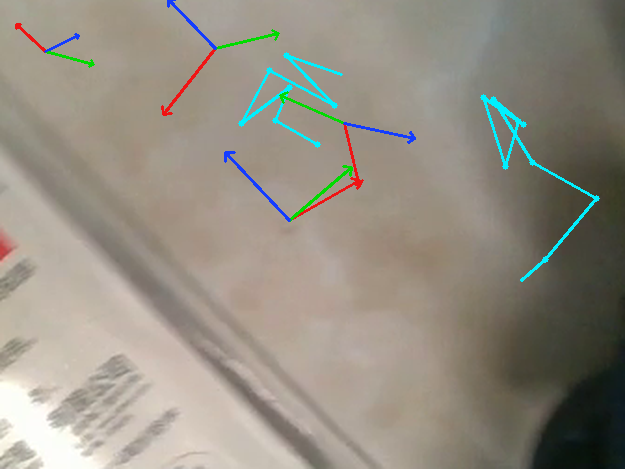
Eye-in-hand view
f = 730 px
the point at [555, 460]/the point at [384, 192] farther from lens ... the point at [384, 192]
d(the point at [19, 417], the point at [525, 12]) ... 138 mm
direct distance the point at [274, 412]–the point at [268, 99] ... 69 mm
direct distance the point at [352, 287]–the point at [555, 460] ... 53 mm
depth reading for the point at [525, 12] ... 160 mm
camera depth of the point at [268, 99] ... 150 mm
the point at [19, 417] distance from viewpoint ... 150 mm
